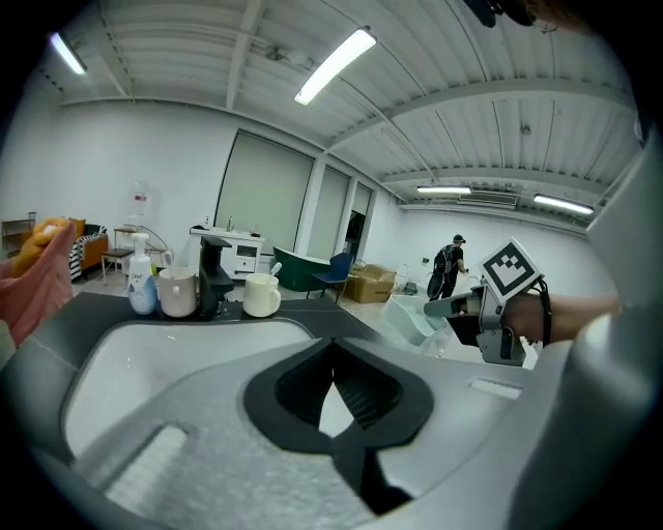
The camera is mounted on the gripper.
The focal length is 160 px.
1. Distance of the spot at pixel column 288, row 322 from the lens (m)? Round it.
0.4
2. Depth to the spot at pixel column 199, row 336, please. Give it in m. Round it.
0.2
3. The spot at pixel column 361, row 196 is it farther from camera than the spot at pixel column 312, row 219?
yes
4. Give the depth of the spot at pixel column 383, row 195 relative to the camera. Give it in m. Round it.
4.1
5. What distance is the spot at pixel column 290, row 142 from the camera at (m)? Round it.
2.4
